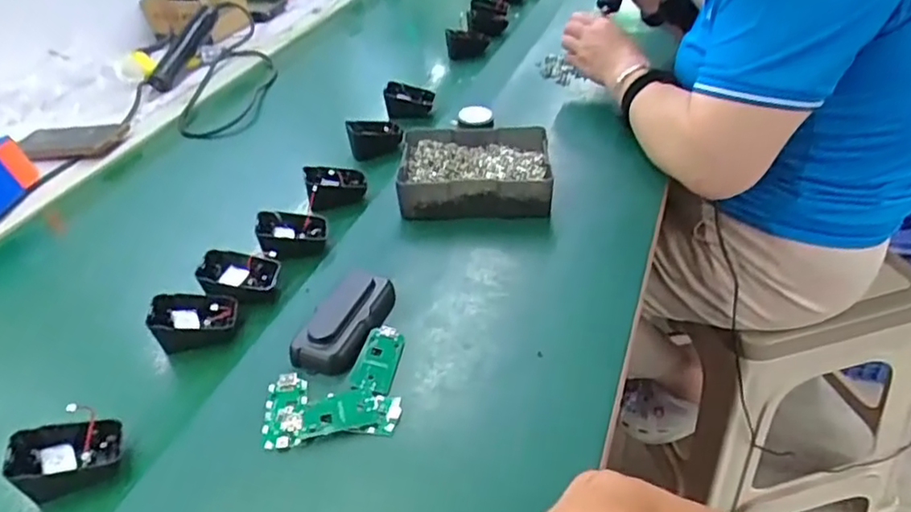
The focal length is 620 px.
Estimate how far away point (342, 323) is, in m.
0.506
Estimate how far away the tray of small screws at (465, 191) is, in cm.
67.1
